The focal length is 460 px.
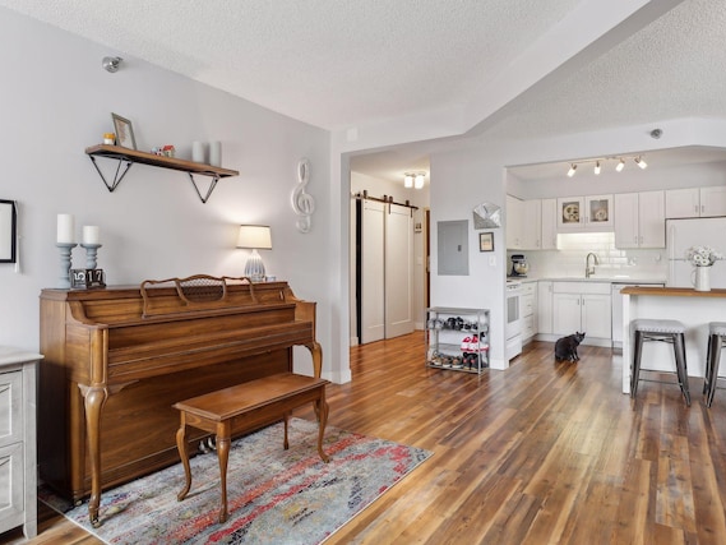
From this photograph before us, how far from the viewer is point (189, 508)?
90.2 inches

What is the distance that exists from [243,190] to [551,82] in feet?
7.75

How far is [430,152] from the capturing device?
217 inches

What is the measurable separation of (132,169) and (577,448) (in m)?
3.36

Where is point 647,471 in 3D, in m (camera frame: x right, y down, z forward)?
(1.62, 1.14, 2.59)

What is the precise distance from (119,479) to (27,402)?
2.38 feet

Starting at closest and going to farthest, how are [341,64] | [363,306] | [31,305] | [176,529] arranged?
1. [176,529]
2. [31,305]
3. [341,64]
4. [363,306]

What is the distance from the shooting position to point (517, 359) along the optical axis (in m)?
5.67

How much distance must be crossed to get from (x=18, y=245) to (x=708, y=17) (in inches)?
153

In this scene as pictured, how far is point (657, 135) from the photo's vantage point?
416 centimetres

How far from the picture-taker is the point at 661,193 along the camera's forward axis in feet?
20.1

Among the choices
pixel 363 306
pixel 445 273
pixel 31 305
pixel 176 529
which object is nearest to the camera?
pixel 176 529

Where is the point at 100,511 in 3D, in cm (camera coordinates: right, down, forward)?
(-128, 116, 227)

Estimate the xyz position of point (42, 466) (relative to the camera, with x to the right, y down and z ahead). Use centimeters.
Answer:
(-174, 105, 254)

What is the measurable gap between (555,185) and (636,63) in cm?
419

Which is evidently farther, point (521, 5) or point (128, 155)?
point (128, 155)

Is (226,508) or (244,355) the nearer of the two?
(226,508)

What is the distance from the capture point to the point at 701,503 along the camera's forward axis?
7.34 ft

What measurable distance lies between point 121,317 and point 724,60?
401cm

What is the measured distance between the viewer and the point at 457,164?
5471mm

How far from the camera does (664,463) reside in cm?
269

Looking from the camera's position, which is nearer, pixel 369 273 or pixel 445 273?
pixel 445 273

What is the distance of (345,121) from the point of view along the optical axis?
14.3 ft
